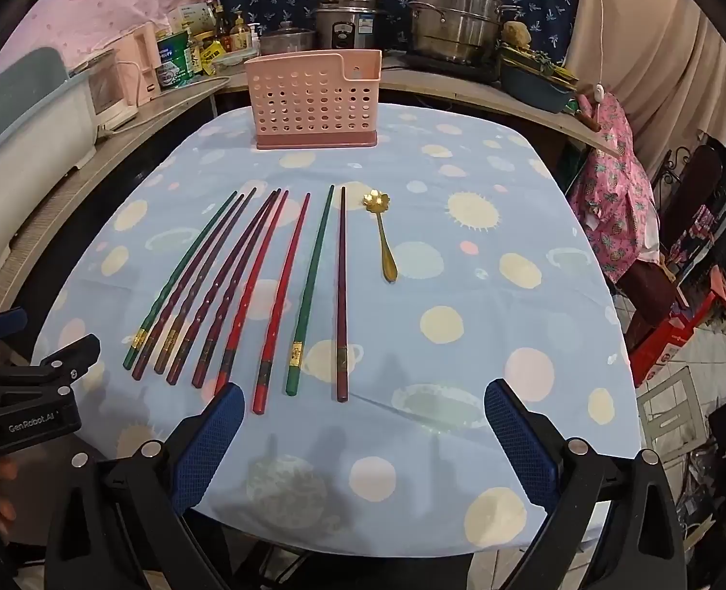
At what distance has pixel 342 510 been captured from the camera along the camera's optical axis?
5.89 inches

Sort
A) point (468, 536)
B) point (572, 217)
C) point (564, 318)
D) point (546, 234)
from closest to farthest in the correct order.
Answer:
point (468, 536)
point (564, 318)
point (546, 234)
point (572, 217)

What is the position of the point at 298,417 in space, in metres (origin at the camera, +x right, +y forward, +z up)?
(-0.043, 0.186, -0.082)

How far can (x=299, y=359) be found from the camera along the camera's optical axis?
0.208 metres

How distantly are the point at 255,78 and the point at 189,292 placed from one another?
306 millimetres

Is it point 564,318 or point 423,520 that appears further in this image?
point 564,318

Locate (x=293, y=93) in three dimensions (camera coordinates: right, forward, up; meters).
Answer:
(-0.095, 0.333, 0.277)

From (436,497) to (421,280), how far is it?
0.174m

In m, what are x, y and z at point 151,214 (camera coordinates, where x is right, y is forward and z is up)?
(-0.283, 0.317, 0.111)

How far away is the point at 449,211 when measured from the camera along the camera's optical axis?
1.028 ft

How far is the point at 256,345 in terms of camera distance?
0.217 metres

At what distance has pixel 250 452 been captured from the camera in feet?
0.555

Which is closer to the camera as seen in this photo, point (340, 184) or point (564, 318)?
point (564, 318)

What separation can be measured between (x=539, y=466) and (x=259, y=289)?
23.7cm

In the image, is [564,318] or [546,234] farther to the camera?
[546,234]

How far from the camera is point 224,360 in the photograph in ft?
0.667

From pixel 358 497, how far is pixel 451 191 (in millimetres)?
328

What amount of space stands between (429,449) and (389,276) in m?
0.145

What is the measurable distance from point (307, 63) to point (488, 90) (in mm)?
589

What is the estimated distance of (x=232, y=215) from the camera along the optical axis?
0.308 meters

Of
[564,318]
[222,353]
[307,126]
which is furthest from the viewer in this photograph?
[307,126]

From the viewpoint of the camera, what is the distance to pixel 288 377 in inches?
7.79

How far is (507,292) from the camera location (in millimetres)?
249
